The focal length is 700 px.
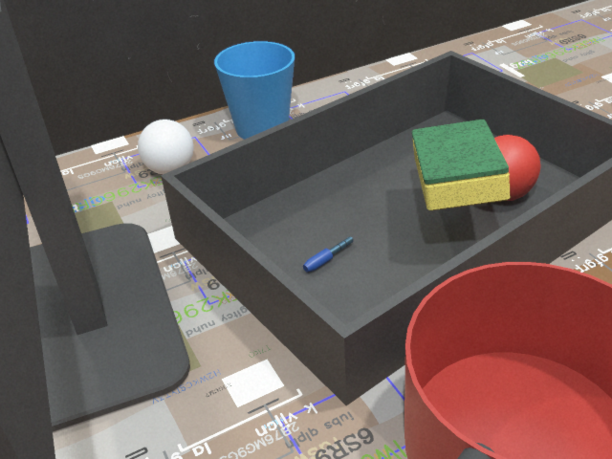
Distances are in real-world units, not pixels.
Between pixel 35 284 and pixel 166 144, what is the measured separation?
19.6cm

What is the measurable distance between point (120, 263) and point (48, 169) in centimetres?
17.7

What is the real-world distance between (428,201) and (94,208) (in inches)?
13.95

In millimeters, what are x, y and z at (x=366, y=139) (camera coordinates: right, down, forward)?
(68, -101, 783)

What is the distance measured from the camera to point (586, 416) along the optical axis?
1.645 ft

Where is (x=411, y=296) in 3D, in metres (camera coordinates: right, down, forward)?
(0.077, 0.049, 0.508)

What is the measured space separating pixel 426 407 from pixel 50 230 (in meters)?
0.297

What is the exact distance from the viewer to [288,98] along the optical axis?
0.803 meters

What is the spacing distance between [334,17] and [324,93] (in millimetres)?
243

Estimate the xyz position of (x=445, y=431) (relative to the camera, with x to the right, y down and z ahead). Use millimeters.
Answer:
(80, 116, 400)

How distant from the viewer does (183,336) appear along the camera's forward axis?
591mm

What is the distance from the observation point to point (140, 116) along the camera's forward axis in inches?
40.50

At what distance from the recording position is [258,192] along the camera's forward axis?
2.360 feet

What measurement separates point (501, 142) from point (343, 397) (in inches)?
11.88

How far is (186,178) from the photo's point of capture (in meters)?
0.653

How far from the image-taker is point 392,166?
0.762 metres

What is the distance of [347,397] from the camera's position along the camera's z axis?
521mm

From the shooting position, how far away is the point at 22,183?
48.9 centimetres
